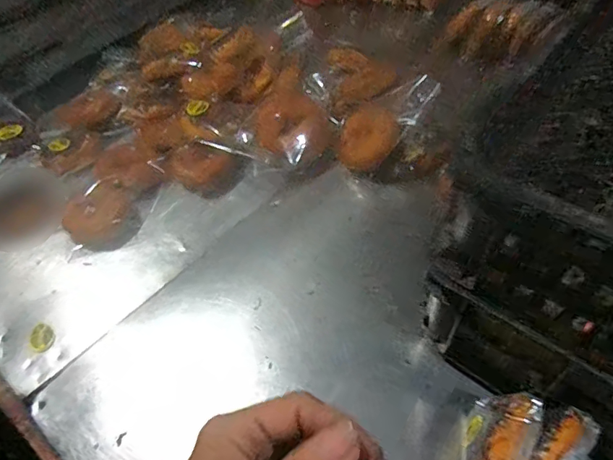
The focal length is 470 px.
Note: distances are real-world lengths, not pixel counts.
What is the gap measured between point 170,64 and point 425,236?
50.6 centimetres

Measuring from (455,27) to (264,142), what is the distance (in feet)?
1.579

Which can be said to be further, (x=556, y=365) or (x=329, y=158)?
(x=329, y=158)

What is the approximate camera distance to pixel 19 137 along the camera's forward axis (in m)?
0.793

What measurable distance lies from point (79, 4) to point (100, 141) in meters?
0.397

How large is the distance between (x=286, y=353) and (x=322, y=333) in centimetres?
5.0

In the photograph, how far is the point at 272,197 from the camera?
0.722m

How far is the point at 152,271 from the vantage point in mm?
634

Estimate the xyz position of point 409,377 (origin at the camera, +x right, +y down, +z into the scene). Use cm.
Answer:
(11.6, 16.6, 52.7)

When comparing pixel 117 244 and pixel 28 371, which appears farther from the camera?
pixel 117 244

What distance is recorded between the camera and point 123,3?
1025 mm

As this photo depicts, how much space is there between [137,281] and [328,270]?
10.05 inches

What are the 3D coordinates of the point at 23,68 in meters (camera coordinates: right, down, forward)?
(-0.553, -0.316, 0.911)

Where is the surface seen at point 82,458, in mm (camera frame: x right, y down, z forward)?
(-235, 240, 489)

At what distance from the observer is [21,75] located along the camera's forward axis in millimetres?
915

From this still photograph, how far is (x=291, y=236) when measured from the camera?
661 millimetres

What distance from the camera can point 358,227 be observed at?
0.651 metres

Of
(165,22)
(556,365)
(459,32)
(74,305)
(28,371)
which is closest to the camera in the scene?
(556,365)

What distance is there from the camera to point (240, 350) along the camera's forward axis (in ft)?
1.859

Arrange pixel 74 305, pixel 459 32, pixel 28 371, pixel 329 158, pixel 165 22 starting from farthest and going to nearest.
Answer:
pixel 165 22 > pixel 459 32 > pixel 329 158 > pixel 74 305 > pixel 28 371

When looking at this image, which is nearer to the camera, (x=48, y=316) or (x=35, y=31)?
(x=48, y=316)

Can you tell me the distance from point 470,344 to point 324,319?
0.172 metres

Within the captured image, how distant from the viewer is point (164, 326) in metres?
0.580
